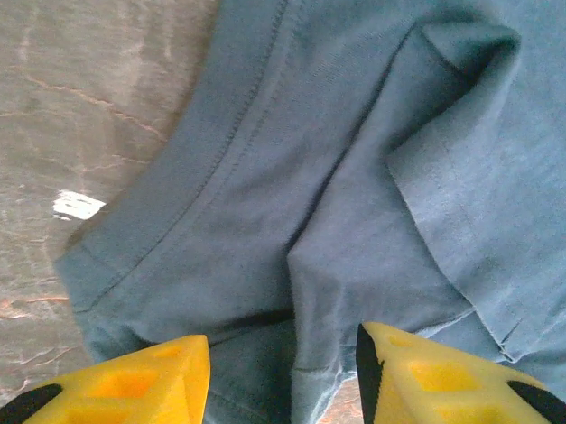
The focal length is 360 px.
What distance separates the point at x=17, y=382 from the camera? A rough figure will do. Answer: 14cm.
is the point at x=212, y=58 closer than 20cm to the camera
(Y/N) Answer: Y.
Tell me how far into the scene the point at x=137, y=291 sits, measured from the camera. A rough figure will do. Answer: 14cm.
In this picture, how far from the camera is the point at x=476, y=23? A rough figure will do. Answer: 12cm.
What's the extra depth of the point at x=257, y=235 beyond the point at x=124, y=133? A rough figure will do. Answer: 3cm.
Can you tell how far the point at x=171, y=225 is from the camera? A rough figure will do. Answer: 13cm.
